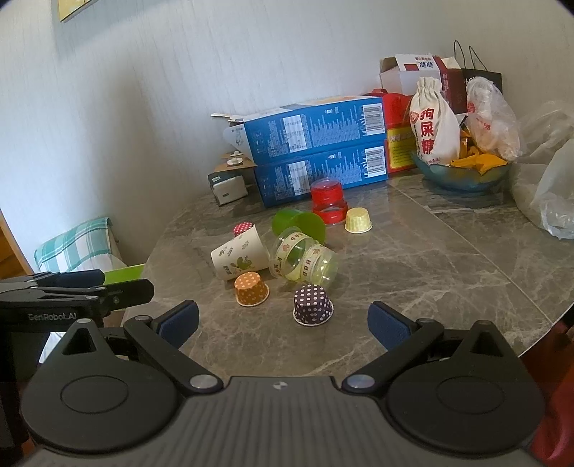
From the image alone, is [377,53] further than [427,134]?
Yes

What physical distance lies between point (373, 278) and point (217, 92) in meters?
0.671

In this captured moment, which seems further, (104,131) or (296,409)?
(104,131)

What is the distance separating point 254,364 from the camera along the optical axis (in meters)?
0.272

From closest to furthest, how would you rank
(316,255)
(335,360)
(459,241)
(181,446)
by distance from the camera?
(181,446) → (335,360) → (316,255) → (459,241)

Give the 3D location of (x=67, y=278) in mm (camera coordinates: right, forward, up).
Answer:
(-211, 194, -36)

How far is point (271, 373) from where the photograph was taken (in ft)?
0.840

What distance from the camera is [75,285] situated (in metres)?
0.201

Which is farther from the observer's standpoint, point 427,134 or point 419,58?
point 419,58

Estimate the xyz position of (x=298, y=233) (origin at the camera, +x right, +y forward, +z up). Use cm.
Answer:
(1.8, 35.4, 1.1)

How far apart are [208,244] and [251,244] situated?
19.3 centimetres

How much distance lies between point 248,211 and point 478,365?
0.599 meters

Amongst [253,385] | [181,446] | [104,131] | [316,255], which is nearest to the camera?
[181,446]

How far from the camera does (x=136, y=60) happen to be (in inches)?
22.62

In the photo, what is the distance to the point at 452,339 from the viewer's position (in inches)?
2.98

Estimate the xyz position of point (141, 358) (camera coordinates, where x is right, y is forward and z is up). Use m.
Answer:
(-0.047, 0.072, -0.038)

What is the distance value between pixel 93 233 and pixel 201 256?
1.751ft

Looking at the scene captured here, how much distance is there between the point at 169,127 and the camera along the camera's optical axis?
0.704 m

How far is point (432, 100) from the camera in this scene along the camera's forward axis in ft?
1.412

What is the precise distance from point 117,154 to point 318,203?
2.234 feet

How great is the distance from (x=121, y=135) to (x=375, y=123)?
739mm

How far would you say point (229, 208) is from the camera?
67.2cm

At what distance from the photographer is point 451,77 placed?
0.602 metres
